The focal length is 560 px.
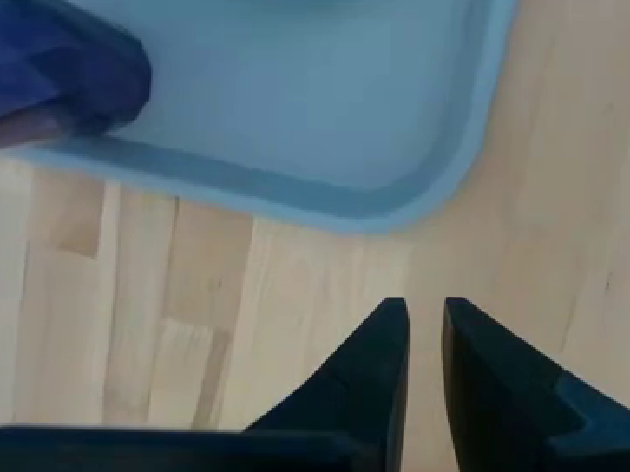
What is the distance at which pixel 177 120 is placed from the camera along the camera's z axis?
32.5cm

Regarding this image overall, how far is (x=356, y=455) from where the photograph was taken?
0.035 m

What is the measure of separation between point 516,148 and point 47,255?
288 mm

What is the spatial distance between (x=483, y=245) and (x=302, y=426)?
258 mm

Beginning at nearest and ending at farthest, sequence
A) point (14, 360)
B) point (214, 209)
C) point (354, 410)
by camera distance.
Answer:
point (354, 410) < point (214, 209) < point (14, 360)

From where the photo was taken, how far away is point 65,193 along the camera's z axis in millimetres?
354

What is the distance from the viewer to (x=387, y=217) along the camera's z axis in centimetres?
29.6

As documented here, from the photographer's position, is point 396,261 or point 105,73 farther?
point 396,261

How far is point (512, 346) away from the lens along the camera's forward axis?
81 mm

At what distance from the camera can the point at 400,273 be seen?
31.4cm

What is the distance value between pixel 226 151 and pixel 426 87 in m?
0.116

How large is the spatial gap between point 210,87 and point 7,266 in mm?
178

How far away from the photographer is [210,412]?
0.357 metres

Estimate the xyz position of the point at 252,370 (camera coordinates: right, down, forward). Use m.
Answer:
(-0.037, 0.081, 0.346)

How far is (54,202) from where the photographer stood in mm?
357

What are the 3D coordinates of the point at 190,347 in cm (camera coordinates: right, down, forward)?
(-7.5, 6.8, 35.3)

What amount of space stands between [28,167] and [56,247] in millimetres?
51

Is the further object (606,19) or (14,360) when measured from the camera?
(14,360)

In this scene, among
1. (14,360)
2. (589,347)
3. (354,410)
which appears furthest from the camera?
(14,360)

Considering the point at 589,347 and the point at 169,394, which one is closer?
the point at 589,347

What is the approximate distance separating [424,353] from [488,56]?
166 mm

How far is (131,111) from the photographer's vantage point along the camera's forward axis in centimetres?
31.6

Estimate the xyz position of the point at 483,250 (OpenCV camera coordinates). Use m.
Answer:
(0.093, 0.008, 0.301)
